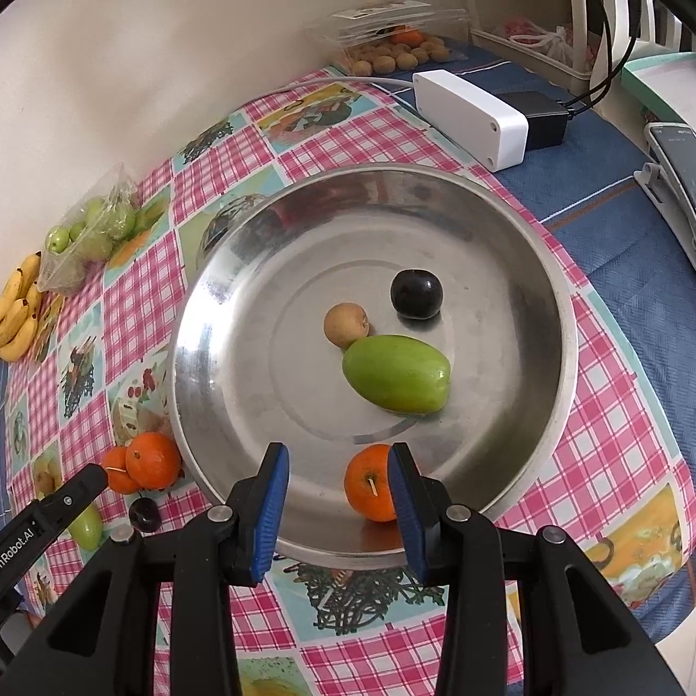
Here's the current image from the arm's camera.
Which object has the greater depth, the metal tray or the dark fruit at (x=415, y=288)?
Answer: The metal tray
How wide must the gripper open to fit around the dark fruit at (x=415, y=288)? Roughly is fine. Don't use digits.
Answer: One inch
